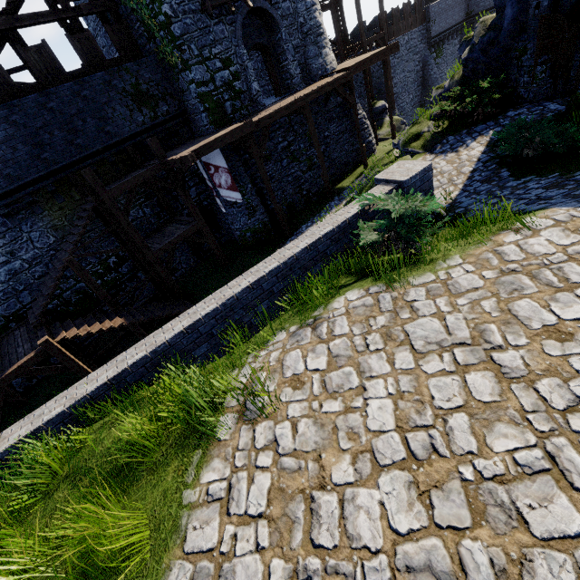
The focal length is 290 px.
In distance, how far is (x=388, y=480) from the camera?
2.47 m

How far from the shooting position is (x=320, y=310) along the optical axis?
15.1 feet

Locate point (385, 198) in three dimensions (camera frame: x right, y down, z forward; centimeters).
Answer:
(167, -161, 507)

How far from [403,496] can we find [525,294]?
8.62ft

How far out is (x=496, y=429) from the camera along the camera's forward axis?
8.15 ft

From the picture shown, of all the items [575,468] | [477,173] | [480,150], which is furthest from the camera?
[480,150]

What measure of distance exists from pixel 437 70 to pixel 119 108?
3309 cm

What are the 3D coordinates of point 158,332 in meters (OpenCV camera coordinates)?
(-2.55, 0.81, 5.60)

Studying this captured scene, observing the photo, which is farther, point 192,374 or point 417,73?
point 417,73

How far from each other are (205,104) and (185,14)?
3.47 meters

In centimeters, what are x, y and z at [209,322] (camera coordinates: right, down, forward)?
(-156, 62, 563)

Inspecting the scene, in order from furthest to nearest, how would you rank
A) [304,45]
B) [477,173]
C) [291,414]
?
[304,45] → [477,173] → [291,414]

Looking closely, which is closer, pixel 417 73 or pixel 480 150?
pixel 480 150

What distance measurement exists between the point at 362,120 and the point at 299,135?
5476 millimetres

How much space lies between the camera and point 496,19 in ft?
41.5

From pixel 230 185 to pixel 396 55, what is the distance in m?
25.8

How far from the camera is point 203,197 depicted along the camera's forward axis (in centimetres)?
1844

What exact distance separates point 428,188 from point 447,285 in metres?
4.29

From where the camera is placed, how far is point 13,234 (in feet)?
41.7

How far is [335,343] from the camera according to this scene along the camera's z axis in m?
3.81

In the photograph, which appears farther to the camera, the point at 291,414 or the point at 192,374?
the point at 192,374

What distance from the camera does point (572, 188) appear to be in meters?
5.60

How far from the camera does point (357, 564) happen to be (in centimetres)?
215
